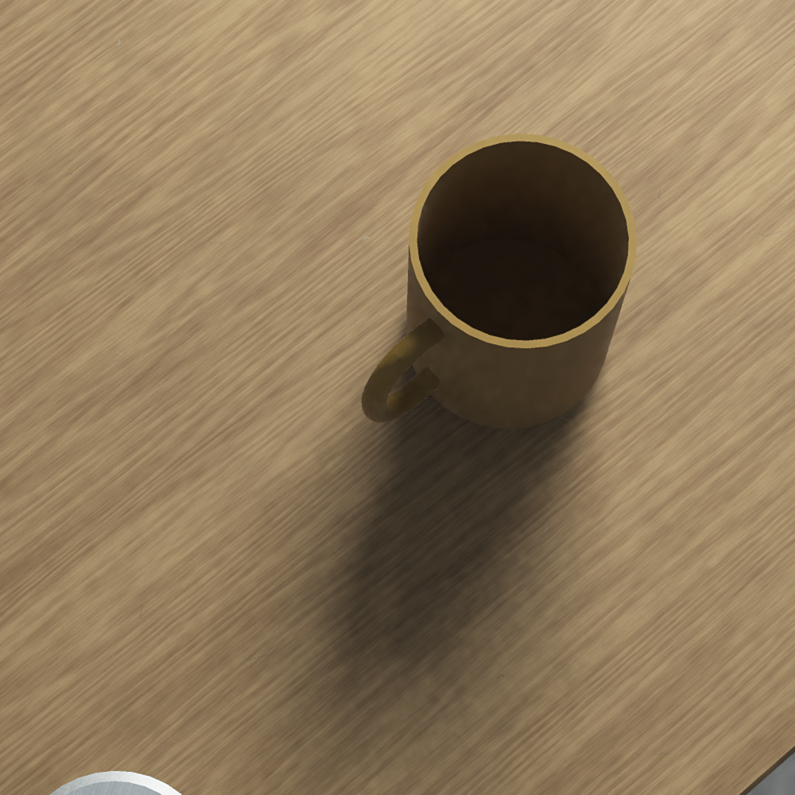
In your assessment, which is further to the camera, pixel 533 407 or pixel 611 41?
pixel 611 41

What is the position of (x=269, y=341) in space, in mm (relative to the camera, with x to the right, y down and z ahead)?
(-54, -24, 993)

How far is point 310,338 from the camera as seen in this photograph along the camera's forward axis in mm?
994

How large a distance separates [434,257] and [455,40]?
0.366ft

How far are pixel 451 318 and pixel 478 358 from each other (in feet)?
0.091

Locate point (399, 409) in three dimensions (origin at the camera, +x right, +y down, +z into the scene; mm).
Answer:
(1, 5, 948)

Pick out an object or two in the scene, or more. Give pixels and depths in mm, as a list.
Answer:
- mug (509, 277): 998 mm

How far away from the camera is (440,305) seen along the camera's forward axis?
2.883 feet

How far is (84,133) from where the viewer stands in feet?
3.343

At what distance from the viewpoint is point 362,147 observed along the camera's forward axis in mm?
1018

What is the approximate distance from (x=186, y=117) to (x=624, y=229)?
0.739 feet

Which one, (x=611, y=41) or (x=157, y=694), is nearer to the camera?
(x=157, y=694)

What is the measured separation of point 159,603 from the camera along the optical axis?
962mm

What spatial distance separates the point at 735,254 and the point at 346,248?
16.7cm

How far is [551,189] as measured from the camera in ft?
3.080

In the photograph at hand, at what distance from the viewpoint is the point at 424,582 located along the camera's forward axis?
96.5 cm

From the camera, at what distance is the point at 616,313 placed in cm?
90.3

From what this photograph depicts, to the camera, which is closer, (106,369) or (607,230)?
(607,230)
